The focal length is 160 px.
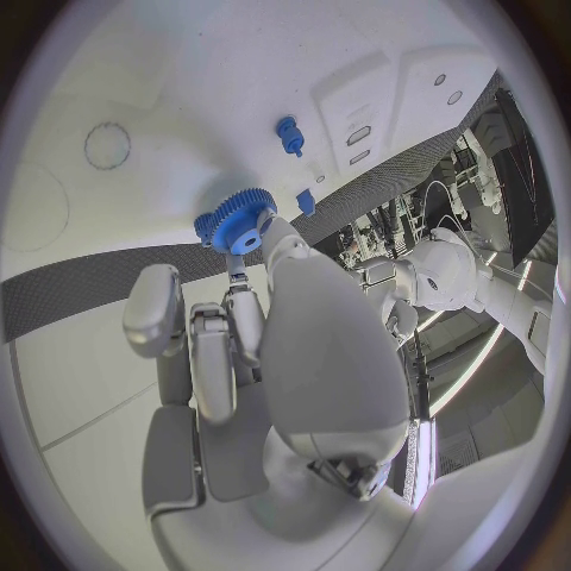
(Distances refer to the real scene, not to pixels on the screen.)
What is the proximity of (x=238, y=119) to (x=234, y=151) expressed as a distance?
0.85 inches

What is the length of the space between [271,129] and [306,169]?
0.067 metres

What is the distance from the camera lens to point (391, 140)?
0.421 feet

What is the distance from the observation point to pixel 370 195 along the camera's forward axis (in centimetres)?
33.2

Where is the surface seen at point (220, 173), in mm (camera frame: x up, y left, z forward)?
(64, 42, 100)

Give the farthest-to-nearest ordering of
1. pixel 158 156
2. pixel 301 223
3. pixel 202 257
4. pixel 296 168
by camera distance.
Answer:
1. pixel 301 223
2. pixel 202 257
3. pixel 296 168
4. pixel 158 156

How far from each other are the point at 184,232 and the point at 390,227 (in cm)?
75.8

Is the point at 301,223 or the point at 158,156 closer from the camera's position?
the point at 158,156

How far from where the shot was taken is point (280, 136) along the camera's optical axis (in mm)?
87

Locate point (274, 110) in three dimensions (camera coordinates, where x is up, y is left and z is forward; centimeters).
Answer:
(7.9, 0.3, 7.0)

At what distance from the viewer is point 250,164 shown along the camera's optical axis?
10.6 centimetres

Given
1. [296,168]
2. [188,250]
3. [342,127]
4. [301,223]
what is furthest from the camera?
[301,223]

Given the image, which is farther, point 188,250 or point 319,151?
point 188,250

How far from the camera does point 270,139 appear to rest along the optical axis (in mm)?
91

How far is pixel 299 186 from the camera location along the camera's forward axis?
0.167 meters

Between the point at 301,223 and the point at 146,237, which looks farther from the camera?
the point at 301,223

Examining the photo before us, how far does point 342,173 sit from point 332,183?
22 millimetres

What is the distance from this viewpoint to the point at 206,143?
0.072 meters

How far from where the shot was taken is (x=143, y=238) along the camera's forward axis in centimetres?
11.1

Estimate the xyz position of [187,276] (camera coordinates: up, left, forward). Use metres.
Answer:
(0.014, 0.175, 0.277)

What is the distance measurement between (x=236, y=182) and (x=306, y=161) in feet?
0.213

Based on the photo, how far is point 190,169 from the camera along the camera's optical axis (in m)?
0.083

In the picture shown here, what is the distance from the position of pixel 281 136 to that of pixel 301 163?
5.0 cm
